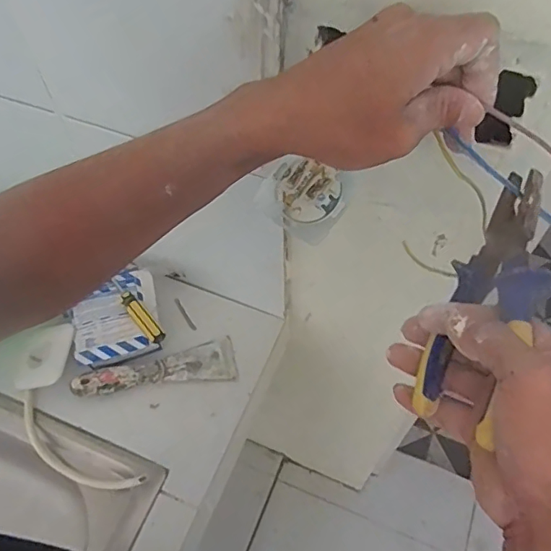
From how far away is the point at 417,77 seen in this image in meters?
0.260

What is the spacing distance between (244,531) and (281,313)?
3.026 feet

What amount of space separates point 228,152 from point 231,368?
1.461 feet

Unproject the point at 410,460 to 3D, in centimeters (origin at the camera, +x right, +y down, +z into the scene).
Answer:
(38.1, 52.2, 146.5)

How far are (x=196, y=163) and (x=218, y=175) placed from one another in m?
0.019

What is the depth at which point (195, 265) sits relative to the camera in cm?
75.2

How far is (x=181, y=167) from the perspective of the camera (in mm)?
292

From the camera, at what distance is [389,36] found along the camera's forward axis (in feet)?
0.863

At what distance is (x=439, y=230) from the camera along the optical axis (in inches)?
18.86

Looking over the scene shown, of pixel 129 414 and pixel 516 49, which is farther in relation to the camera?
pixel 129 414

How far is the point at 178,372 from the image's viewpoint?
67.6 cm

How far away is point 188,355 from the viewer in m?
0.695

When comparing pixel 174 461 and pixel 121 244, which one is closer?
pixel 121 244

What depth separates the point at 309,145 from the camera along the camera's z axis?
281 mm

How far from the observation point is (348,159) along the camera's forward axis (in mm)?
288

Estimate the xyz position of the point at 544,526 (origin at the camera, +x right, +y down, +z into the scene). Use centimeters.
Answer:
(12.5, 11.7, 24.0)

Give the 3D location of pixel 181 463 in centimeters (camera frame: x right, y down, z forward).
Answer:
(-11.2, 22.4, 62.6)

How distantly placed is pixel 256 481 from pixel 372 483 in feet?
1.077

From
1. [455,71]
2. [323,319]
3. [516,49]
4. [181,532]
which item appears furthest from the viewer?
[323,319]

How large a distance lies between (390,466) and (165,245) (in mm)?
1043

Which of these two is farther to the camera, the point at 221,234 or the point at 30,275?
the point at 221,234

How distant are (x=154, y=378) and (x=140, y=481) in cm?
12.5

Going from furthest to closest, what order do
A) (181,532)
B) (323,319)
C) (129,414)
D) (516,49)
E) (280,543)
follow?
(280,543), (323,319), (129,414), (181,532), (516,49)
